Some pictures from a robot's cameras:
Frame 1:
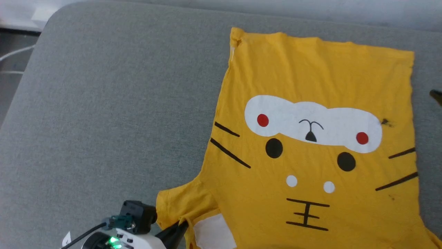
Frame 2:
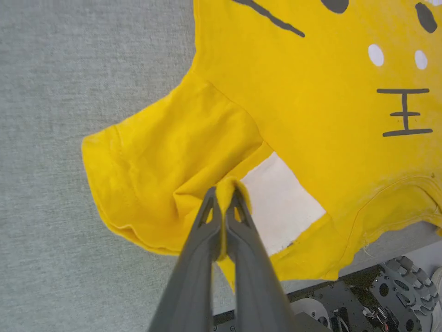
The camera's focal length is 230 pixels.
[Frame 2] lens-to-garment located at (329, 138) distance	17 cm
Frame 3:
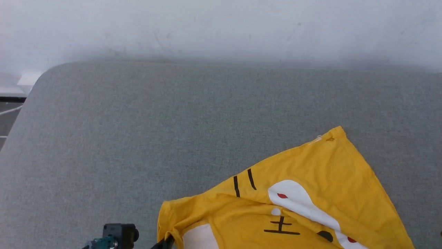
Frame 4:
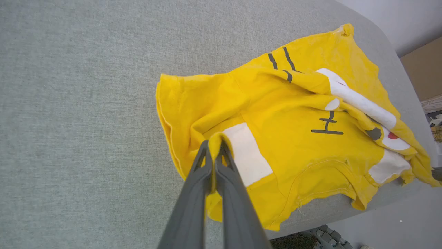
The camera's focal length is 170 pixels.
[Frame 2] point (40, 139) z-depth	13 cm
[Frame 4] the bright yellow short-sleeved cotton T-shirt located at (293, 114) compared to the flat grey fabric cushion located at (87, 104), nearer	the flat grey fabric cushion
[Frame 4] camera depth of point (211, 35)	19 cm
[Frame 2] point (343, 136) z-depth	17 cm
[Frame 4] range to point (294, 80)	19 cm
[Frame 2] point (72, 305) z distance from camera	13 cm
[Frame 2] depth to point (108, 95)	13 cm
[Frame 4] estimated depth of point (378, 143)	24 cm
